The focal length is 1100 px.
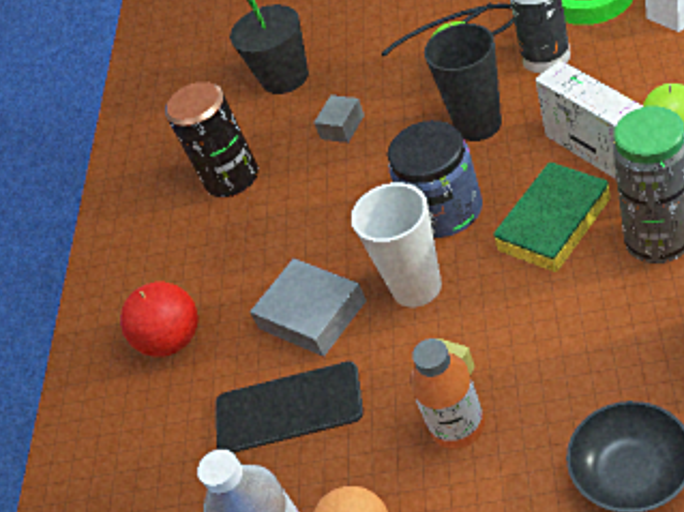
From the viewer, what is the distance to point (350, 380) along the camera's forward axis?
41.28 inches

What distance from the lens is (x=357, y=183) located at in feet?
4.05

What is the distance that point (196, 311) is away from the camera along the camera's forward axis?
44.47 inches

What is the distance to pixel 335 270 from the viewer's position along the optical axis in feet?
3.79

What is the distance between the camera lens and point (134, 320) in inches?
43.33

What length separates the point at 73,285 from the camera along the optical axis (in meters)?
1.25

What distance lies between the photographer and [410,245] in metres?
1.02

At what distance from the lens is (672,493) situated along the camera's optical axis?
86.5 cm

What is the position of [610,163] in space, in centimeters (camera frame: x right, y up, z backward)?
(27.6, 9.6, -112.0)

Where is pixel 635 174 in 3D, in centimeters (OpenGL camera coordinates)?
(25.9, 7.2, -95.5)

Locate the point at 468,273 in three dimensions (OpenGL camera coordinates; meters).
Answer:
(0.128, -0.017, -1.104)

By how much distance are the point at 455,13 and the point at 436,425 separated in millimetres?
618

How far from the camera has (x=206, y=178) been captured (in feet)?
4.11
